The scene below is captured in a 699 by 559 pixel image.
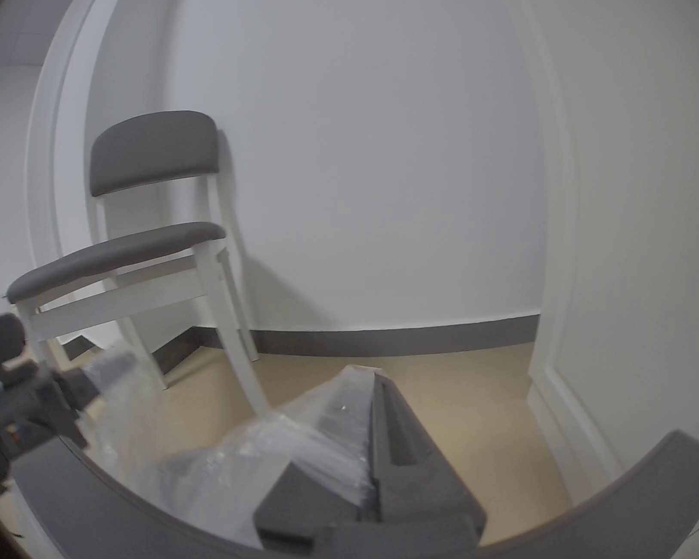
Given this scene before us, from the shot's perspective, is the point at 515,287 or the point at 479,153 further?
the point at 515,287

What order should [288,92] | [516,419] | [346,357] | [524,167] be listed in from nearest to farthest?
1. [516,419]
2. [524,167]
3. [288,92]
4. [346,357]

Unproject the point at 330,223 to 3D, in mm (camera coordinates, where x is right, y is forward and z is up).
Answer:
(-49, 547, 141)

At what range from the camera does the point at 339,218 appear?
53.9cm

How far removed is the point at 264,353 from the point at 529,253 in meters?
0.87

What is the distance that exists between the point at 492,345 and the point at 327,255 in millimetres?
543

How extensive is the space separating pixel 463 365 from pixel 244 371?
0.53 m

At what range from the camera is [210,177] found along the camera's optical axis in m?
0.53

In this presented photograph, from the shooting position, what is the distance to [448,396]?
1.478ft

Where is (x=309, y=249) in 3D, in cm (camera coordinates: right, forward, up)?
(-10.7, 58.1, 8.0)

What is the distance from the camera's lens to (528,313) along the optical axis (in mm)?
513

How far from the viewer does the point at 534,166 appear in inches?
15.41

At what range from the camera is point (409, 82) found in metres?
0.39

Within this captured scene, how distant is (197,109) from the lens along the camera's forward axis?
1.662 feet

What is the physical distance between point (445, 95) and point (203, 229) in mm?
565

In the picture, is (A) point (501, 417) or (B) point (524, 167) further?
(B) point (524, 167)

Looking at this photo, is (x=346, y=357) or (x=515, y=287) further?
(x=346, y=357)

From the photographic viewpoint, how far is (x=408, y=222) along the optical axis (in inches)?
19.96

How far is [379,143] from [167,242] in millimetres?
465

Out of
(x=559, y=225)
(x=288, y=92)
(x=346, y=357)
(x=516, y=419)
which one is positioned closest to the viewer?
(x=559, y=225)

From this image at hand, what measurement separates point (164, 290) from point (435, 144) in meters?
0.58

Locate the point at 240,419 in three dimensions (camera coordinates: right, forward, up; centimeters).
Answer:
(-26.9, 46.4, -34.3)

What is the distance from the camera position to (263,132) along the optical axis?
1.643ft
